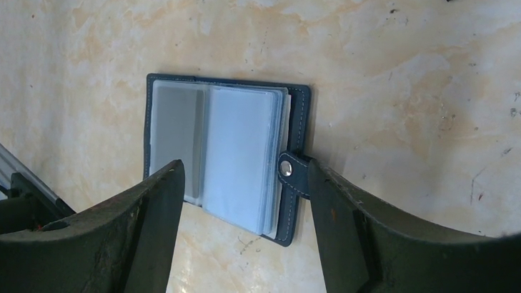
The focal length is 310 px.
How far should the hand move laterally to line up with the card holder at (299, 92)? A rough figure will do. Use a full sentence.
With respect to the gripper tips, the lateral displacement of the card holder at (299, 92) is 3 cm to the right.
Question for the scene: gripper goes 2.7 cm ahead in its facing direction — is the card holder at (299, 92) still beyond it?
yes
